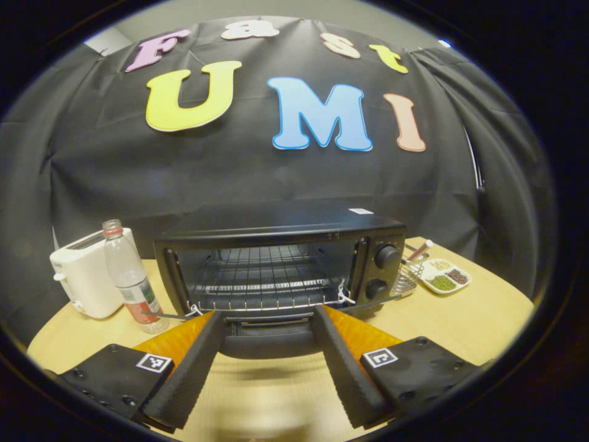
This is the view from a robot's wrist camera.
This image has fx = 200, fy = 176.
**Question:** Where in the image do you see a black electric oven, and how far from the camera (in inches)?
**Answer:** (292, 230), 9.2 inches

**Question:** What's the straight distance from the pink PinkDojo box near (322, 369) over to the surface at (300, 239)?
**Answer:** I don't see any pink PinkDojo box in this image.

